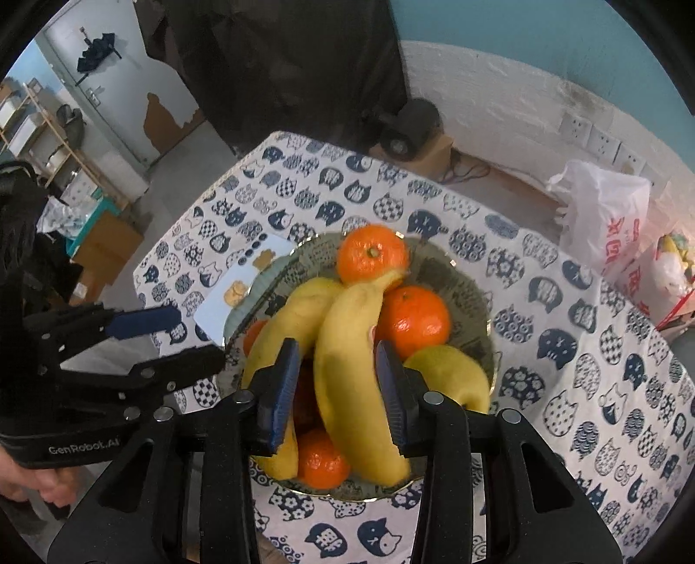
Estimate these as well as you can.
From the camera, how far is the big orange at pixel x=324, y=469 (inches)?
It's about 5.8 in away.
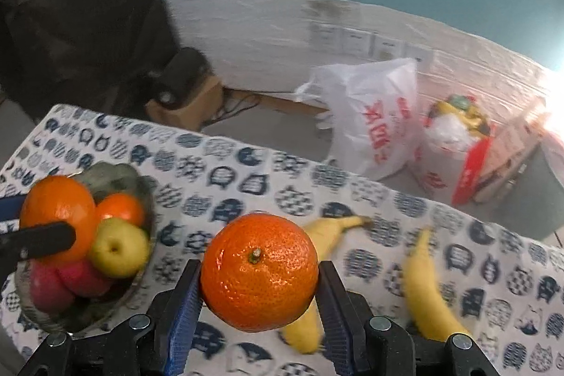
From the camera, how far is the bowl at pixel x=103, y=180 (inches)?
It's about 15.9 in away.
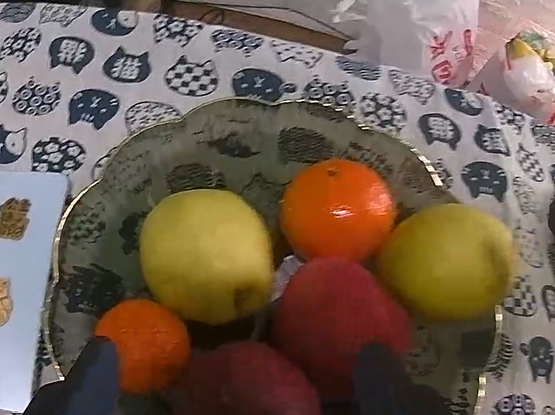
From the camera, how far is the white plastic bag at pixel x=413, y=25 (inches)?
It's about 24.2 in away.
